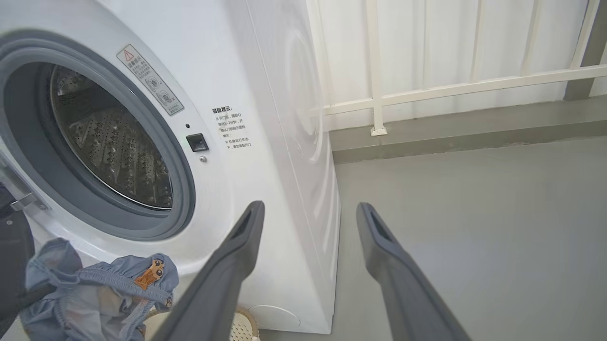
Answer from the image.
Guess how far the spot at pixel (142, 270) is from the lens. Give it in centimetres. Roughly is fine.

30

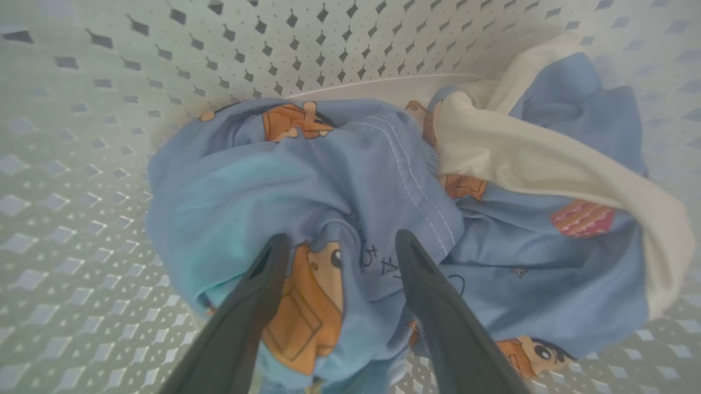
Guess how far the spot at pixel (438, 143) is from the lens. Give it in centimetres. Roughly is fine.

14

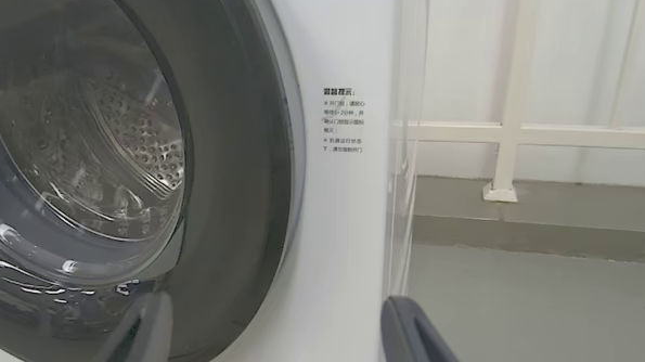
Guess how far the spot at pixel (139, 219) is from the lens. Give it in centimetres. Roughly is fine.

50

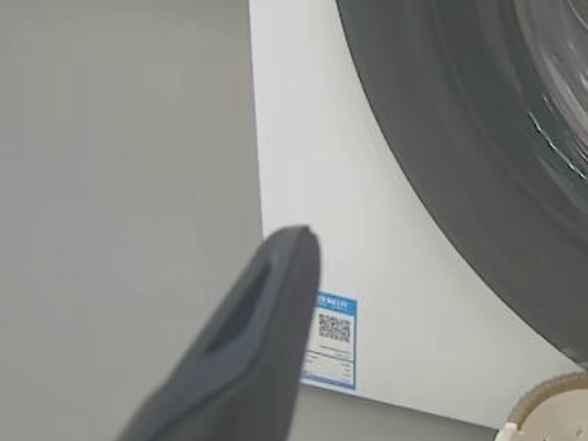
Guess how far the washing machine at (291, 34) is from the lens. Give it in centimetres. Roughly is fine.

45

